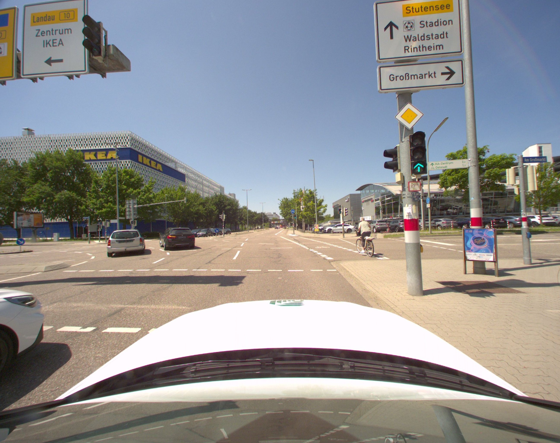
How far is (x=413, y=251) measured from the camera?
33.0 ft

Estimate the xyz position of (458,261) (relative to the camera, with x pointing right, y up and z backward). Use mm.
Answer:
(6176, -1436, -7414)

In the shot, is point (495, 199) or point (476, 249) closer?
point (476, 249)

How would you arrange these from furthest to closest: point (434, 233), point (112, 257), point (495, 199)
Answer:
point (495, 199) → point (434, 233) → point (112, 257)

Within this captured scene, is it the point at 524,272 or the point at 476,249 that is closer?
the point at 524,272

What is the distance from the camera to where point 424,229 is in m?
23.9

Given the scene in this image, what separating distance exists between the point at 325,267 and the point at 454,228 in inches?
915

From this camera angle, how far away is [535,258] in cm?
742

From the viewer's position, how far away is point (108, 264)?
899 centimetres

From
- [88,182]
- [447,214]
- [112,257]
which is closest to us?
[112,257]

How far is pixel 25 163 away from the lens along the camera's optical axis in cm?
4734

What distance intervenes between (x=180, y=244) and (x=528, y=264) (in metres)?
15.6

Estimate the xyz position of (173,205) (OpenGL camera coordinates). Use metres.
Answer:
(-29.53, 3.78, -55.91)

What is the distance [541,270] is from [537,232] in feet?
58.4

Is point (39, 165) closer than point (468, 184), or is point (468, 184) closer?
point (468, 184)

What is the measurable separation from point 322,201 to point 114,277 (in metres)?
28.2

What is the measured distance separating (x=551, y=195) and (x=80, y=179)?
7346 centimetres

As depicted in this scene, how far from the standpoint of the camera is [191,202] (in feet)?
175

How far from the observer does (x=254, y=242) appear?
1767 cm

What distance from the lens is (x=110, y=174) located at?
4320 centimetres

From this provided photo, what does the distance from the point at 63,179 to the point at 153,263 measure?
60.9 m

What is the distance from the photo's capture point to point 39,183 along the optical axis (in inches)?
1618

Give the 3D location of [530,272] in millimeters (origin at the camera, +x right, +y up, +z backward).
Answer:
(6681, -1398, -5667)
